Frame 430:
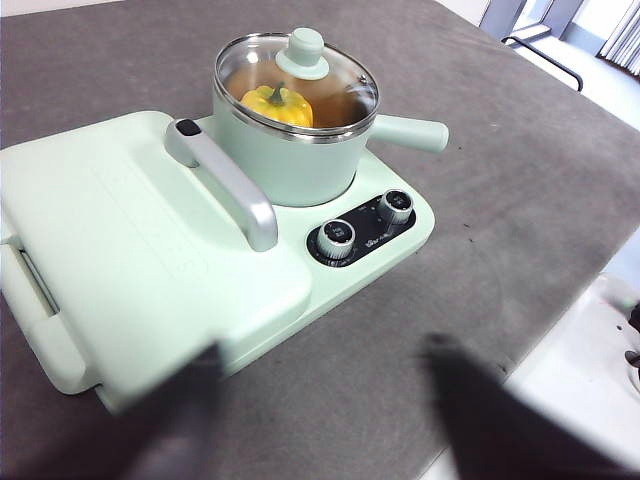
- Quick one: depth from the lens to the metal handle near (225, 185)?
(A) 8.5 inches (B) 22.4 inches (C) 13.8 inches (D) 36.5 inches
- C
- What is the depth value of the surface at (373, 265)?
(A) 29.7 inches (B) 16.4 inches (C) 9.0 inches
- B
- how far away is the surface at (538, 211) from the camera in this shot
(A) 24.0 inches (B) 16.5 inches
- A
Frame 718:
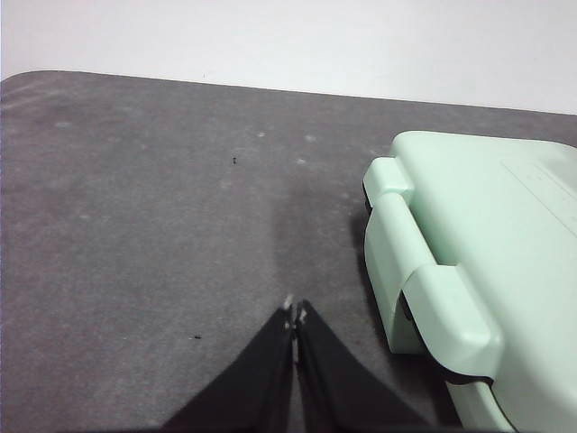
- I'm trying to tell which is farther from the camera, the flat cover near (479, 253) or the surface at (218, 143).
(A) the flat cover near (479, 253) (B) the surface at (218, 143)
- B
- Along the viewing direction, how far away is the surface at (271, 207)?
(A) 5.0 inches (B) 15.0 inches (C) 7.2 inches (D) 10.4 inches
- B
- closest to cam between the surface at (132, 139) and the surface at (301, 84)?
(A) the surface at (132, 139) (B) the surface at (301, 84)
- A
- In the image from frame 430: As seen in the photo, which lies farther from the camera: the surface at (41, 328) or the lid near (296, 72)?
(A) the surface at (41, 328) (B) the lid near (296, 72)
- B
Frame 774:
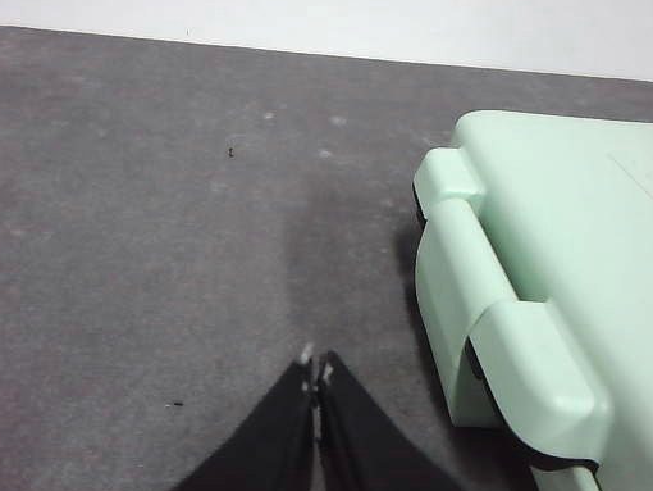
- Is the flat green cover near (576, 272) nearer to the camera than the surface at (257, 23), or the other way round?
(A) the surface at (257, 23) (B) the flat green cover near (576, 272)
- B
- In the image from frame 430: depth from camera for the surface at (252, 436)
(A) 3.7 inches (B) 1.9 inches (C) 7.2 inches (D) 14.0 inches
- D
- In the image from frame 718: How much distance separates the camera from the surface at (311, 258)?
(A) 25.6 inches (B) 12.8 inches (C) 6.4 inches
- B
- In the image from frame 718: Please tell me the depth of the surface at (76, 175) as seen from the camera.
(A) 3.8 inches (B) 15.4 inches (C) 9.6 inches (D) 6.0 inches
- B
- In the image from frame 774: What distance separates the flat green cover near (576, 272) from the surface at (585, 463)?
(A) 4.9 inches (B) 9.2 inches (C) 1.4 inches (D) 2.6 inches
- D
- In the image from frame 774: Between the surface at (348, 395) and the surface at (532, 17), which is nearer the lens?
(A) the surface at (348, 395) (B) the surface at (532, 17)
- A
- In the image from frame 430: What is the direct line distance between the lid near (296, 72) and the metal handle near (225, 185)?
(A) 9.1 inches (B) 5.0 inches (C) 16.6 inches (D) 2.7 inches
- B
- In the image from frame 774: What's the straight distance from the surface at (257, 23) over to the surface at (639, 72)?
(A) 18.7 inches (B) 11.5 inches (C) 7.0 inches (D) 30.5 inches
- A
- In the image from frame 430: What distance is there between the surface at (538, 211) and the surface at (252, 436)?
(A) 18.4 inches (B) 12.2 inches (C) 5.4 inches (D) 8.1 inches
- A
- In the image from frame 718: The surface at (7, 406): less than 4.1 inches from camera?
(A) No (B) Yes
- A
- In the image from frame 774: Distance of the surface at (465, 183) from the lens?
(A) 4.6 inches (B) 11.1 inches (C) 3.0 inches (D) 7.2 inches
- B
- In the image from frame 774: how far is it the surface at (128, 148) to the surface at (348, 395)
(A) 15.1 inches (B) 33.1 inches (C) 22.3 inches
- A
